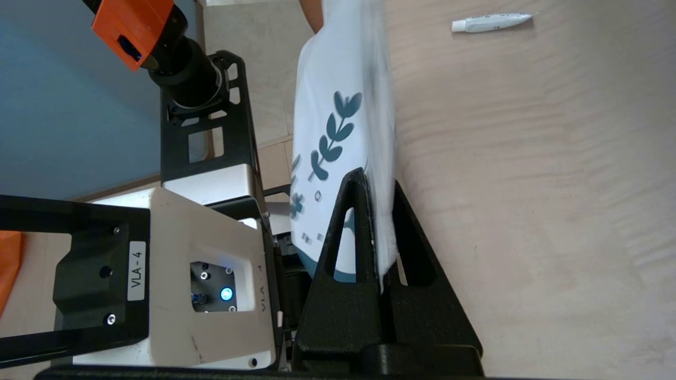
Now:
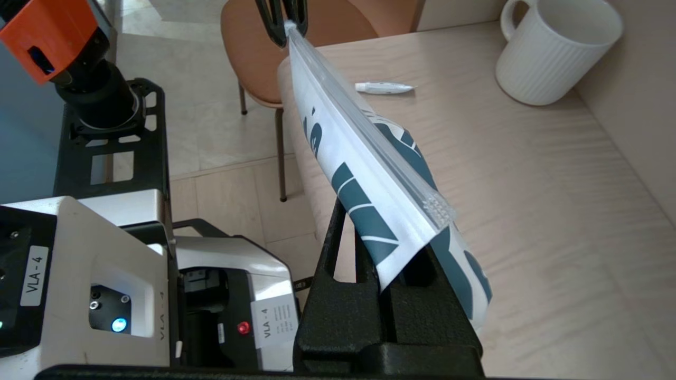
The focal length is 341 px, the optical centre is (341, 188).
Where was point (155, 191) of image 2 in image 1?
[244, 166]
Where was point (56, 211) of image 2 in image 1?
[148, 204]
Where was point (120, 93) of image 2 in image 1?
[202, 70]
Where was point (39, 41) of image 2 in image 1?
[124, 30]
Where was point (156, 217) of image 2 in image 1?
[248, 192]
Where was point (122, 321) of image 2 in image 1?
[229, 290]
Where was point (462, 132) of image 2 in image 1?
[605, 69]
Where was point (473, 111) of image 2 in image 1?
[624, 35]
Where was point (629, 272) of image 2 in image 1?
out of view
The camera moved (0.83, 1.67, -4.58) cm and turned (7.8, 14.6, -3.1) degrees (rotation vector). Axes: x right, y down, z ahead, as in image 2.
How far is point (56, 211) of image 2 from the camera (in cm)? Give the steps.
Match in image 1: (148, 204)
Lens distortion: small
Corrected for the turn = (148, 204) rotated by (-7.8, -14.6, 3.1) degrees = (4, 244)
Parallax in x = 4 - 56 = -52 px
Pixels from centre = 4 - 341 = -337 px
Depth = (focal length * move right - pixels from centre * move ahead) / parallax = (341 * 0.83 - (-337) * (-4.58)) / (-52) = (283.03 - 1543.46) / (-52) = -1260.43 / (-52) = 24.2 cm
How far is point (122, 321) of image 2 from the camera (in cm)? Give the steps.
Match in image 1: (229, 290)
Lens distortion: small
Corrected for the turn = (229, 290) rotated by (-7.8, -14.6, 3.1) degrees = (103, 351)
Parallax in y = 351 - 321 = 30 px
Pixels from centre = 351 - 188 = 163 px
Depth = (focal length * move down - pixels from centre * move ahead) / parallax = (341 * 1.67 - 163 * (-4.58)) / 30 = (569.47 - (-746.54)) / 30 = 1316.01 / 30 = 43.9 cm
